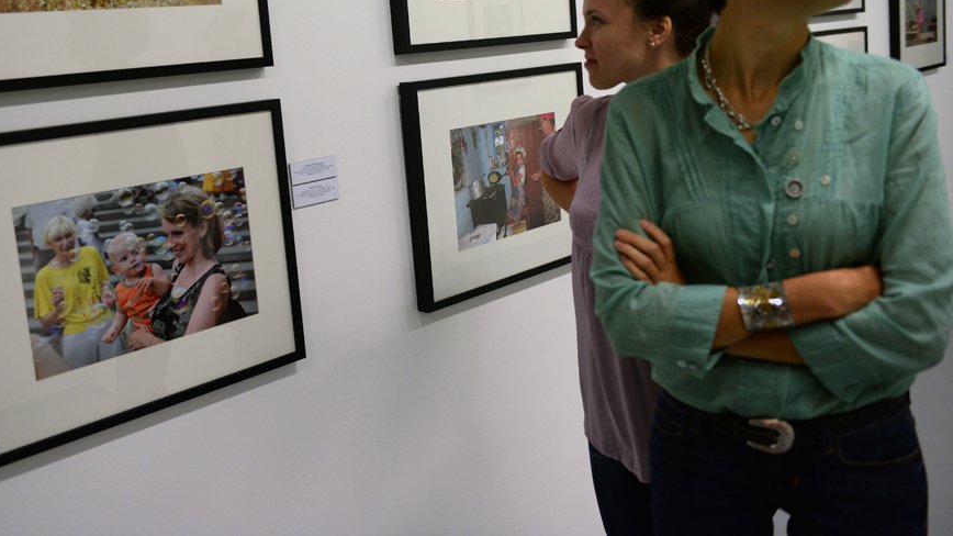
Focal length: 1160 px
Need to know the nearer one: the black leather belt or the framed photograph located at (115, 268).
the black leather belt
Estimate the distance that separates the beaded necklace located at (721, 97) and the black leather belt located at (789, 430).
45 cm
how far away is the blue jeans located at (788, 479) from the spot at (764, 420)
9 cm
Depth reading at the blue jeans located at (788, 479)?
155 cm
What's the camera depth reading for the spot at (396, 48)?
222 cm
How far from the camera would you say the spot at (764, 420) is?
152 cm
